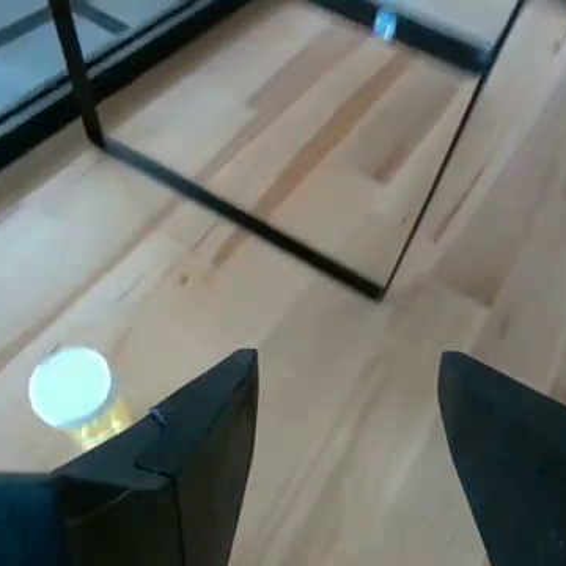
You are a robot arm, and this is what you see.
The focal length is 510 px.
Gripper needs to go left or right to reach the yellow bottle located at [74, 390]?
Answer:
left
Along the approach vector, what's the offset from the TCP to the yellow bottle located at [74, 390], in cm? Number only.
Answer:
5
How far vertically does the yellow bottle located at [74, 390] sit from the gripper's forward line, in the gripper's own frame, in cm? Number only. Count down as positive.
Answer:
+3
